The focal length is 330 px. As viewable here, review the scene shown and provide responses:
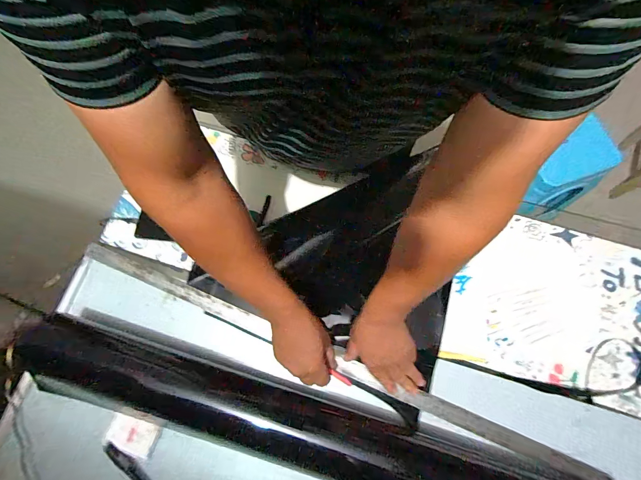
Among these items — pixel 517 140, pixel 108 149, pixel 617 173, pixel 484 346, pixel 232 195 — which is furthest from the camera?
pixel 617 173

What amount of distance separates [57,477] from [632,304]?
3.553 ft

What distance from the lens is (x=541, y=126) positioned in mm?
244

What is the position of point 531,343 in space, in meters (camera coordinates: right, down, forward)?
(0.387, 0.191, 0.605)

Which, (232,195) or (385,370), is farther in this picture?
(385,370)

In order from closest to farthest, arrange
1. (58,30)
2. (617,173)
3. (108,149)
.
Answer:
1. (58,30)
2. (108,149)
3. (617,173)

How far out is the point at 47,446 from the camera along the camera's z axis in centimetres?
57.1

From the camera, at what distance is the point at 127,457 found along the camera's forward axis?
55.7 centimetres

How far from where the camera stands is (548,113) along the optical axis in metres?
0.238

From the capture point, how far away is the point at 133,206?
2.272 ft

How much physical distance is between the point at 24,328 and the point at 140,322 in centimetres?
20.8

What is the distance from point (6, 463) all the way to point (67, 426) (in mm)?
95

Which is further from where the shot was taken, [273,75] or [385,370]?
[385,370]

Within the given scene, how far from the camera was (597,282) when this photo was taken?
65.4 centimetres

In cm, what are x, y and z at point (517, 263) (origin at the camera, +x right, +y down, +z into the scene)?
(39.2, 4.7, 65.9)

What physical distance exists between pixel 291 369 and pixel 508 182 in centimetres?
39.4

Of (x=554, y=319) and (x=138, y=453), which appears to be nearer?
(x=138, y=453)

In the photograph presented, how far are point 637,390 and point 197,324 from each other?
813 millimetres

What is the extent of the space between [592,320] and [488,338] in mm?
214

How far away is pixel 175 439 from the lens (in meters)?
0.582

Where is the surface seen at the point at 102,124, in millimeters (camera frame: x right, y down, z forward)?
(-192, -102, 290)

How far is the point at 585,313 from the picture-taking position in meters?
0.635

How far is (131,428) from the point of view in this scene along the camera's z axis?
22.55 inches
